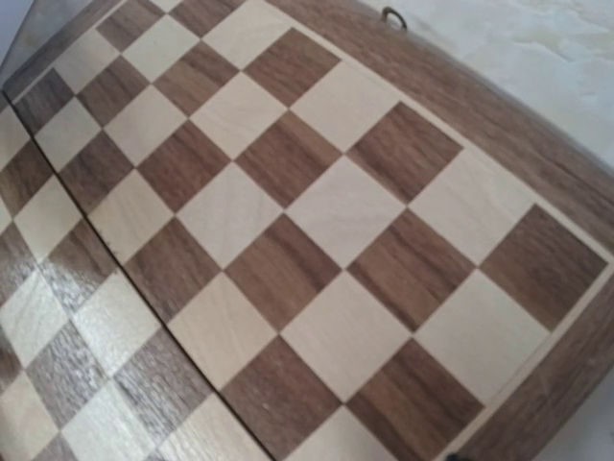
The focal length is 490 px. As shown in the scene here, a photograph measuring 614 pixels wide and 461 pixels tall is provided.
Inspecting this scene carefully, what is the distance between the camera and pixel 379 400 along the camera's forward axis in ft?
0.468

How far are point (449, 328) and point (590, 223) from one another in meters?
0.058

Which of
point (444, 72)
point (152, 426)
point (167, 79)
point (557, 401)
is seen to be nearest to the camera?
point (557, 401)

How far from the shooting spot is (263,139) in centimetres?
18.4

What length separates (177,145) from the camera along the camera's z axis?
0.192 metres

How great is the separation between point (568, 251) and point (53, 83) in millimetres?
239

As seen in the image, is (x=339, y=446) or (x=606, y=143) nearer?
(x=339, y=446)

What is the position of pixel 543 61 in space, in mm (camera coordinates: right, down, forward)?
(106, -74, 195)

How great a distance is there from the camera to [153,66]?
21.1 centimetres

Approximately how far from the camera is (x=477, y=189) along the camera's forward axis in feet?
0.519

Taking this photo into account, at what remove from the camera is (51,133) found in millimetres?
213

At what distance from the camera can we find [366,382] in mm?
145

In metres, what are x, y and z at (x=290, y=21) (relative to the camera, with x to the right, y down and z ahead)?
(-0.005, -0.090, 0.202)

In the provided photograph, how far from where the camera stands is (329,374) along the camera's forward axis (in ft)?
0.488

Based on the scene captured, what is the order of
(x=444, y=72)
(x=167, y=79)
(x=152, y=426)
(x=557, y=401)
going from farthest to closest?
(x=167, y=79) > (x=444, y=72) > (x=152, y=426) > (x=557, y=401)

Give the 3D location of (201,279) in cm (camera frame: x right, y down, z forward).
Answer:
(-3.5, 1.7, 17.0)

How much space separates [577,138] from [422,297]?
98mm

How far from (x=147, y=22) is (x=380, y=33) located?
115 millimetres

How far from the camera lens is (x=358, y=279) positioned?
15.7cm

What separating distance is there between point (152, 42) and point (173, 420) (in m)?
0.167

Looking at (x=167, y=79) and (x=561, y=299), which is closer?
(x=561, y=299)

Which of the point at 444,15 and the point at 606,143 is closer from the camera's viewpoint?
the point at 606,143
